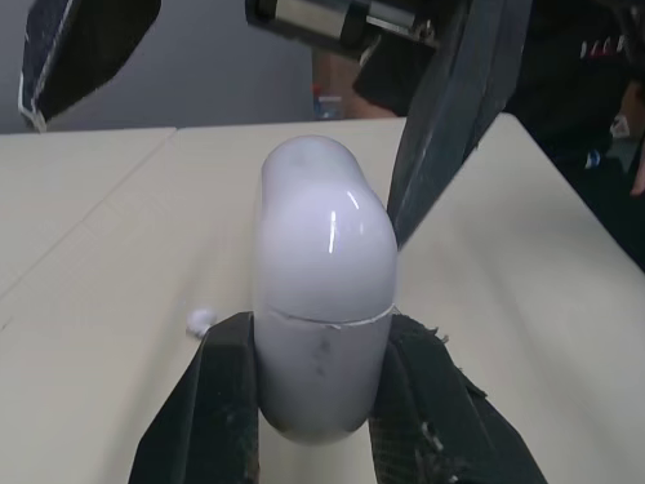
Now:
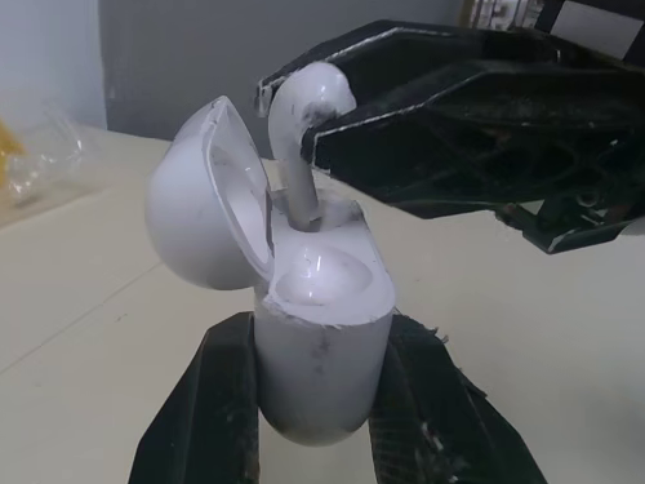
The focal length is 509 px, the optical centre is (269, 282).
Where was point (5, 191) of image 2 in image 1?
out of view
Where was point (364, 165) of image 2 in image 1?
moved
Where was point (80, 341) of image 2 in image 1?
out of view
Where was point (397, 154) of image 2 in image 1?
moved
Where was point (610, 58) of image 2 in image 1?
out of view
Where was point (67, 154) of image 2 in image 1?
out of view
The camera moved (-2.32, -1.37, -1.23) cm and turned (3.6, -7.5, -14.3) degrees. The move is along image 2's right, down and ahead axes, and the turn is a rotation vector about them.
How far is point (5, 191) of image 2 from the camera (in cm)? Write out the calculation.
Same point in image 1: out of view, so can't triangulate
Depth by eye ≈ 47.4 cm
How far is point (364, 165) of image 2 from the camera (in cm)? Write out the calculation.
Same point in image 1: it moved, so can't triangulate
Depth by eye ≈ 8.2 cm
